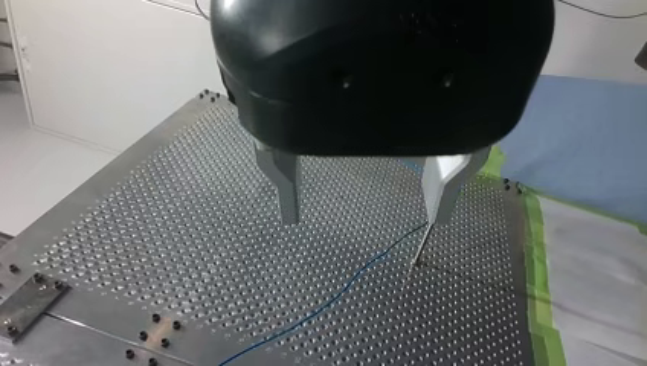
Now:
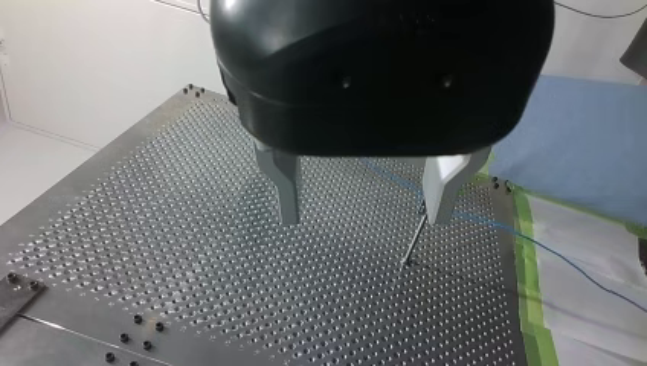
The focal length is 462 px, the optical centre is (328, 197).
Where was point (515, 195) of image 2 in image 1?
[526, 197]
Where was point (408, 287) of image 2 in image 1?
[417, 288]
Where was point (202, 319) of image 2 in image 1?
[217, 318]
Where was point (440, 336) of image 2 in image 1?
[448, 336]
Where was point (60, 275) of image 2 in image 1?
[82, 275]
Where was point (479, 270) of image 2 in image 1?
[489, 271]
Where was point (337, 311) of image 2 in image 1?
[348, 311]
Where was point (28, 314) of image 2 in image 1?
[53, 313]
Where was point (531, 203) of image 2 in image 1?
[542, 205]
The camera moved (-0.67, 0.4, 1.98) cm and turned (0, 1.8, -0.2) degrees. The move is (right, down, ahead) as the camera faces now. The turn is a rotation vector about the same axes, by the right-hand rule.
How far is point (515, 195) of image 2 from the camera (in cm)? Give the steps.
Same point in image 1: (526, 197)
Lens distortion: small
With the camera's turn undone = (526, 197) rotated by (0, -1.8, 0.2) degrees = (509, 198)
Disparity in x = 509 - 515 = -6 px, too small to triangulate
Estimated depth ≈ 108.1 cm
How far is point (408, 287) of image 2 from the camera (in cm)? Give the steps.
Same point in image 1: (417, 288)
Lens distortion: small
With the camera's turn undone = (417, 288) rotated by (0, -1.8, 0.2) degrees = (402, 288)
Disparity in x = 402 - 408 = -6 px, too small to triangulate
Estimated depth ≈ 75.8 cm
